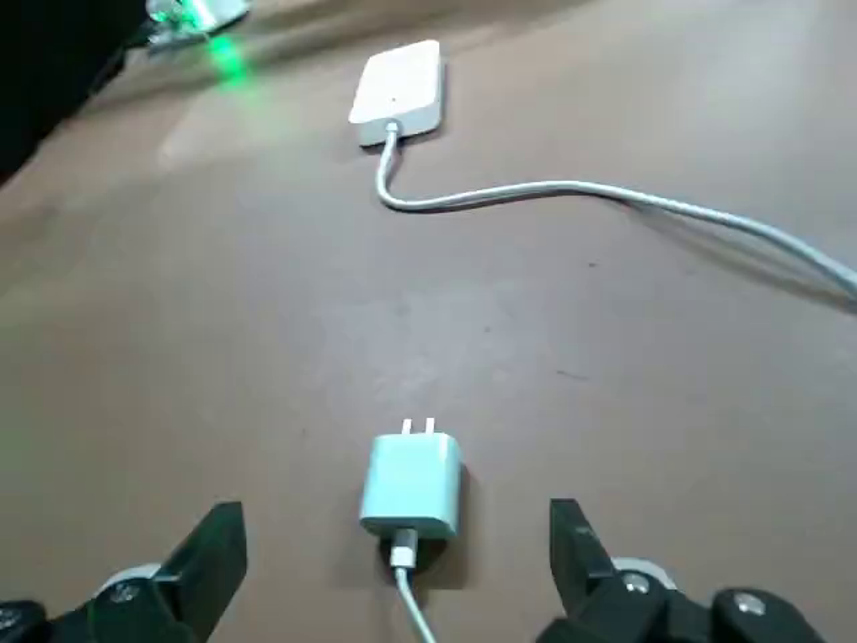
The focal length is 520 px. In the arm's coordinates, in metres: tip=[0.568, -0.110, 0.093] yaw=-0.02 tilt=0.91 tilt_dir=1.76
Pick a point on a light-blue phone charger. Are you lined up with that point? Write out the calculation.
Light-blue phone charger: pixel (410, 481)
Spot straight below the gripper: (469, 597)
Error right in the image ≈ -0.019 m
Error up in the image ≈ 0.044 m
Image right, in the arm's axes = (cos(yaw), sin(yaw)) = (cos(-0.02), sin(-0.02)) = (1.000, -0.020)
Image up, in the arm's axes = (-sin(yaw), cos(yaw)) = (0.020, 1.000)
Move = error right × image right + error up × image up = -0.019 × (1.000, -0.020) + 0.044 × (0.020, 1.000) = (-0.018, 0.044) m
Target = tip + move = (0.568, -0.110) + (-0.018, 0.044) = (0.550, -0.066) m
Distance to move = √((-0.018)² + 0.044²) = 0.048 m
Lined up (within 0.02 m)? 0.048 ≥ 0.02, so no
